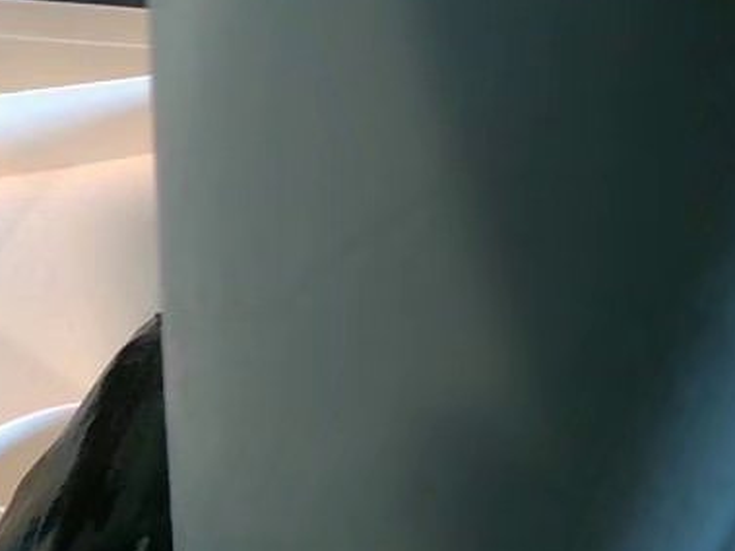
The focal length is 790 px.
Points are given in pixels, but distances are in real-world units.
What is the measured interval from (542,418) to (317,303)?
0.054 feet

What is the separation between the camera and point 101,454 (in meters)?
0.06

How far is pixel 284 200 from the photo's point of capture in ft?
0.17

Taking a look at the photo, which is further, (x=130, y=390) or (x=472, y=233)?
(x=130, y=390)

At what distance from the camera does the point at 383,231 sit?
4.9 cm

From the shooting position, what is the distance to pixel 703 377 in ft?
0.17

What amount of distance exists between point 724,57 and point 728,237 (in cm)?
1.1

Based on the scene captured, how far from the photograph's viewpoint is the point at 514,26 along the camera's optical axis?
0.04 meters

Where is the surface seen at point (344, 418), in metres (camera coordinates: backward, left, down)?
(-0.055, 0.002, 0.010)

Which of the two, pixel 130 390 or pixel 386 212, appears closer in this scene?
pixel 386 212

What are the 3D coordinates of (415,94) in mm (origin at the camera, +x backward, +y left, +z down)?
(-45, -3, -11)

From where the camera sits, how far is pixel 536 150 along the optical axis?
4.5 cm

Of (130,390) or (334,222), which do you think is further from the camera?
(130,390)

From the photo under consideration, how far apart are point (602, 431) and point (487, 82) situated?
0.02 m

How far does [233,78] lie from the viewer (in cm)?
4.8

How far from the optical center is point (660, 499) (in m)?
0.06

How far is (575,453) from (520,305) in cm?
1.2

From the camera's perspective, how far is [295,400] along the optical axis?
2.18 inches

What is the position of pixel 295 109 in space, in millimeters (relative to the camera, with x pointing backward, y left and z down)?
(-48, 5, -10)
